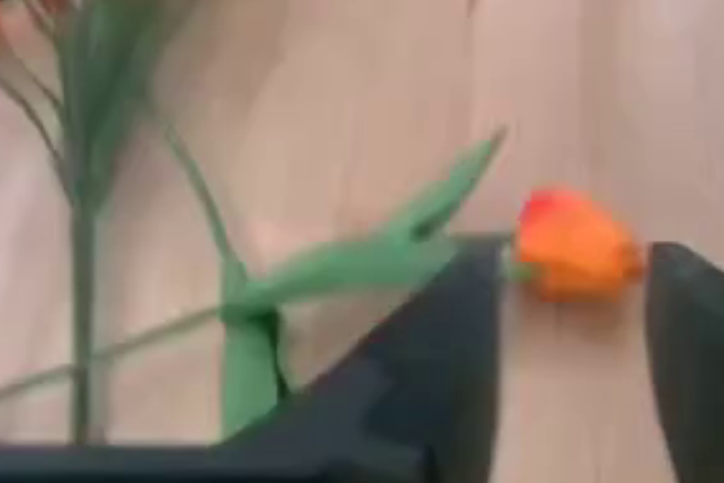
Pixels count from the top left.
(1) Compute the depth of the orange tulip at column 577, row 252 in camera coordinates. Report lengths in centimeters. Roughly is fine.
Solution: Close to 26 cm.
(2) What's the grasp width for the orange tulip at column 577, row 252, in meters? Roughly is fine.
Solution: About 0.04 m across.
